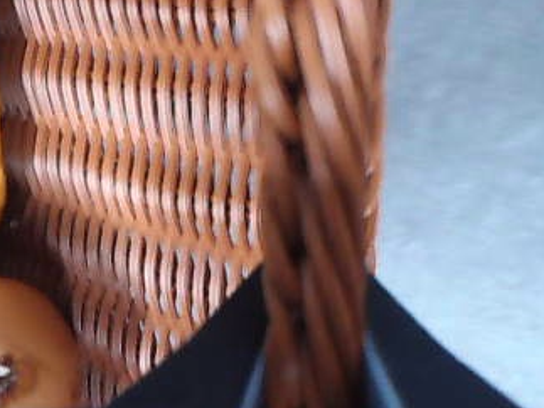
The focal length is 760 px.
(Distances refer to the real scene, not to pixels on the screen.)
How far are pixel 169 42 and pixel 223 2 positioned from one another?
0.060ft

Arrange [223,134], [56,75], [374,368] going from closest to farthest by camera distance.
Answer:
[374,368]
[223,134]
[56,75]

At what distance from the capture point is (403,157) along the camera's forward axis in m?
0.316

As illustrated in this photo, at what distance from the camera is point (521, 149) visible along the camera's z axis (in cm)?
30.4

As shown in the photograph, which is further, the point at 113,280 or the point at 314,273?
the point at 113,280

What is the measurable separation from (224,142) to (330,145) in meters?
0.085

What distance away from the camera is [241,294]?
11.4 cm

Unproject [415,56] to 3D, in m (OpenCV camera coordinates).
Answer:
(0.058, -0.060, 0.303)

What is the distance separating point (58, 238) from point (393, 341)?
0.445 ft

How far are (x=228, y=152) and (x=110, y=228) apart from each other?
43 mm

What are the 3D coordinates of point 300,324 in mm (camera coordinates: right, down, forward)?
(4, 16, 103)

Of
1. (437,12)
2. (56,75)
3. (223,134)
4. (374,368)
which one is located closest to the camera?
(374,368)

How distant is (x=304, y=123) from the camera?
0.307ft

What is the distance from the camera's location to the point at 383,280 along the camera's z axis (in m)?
0.331

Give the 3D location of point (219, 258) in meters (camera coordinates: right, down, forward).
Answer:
(-0.012, 0.013, 0.182)

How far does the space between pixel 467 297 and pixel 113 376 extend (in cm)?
17.2

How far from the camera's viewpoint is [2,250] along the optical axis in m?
0.230

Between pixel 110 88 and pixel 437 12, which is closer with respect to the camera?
pixel 110 88

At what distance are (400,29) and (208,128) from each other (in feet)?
0.494

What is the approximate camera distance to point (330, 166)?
9.3 cm

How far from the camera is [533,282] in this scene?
317 mm

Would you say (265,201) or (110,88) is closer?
(265,201)

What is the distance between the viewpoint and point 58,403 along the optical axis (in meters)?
0.204
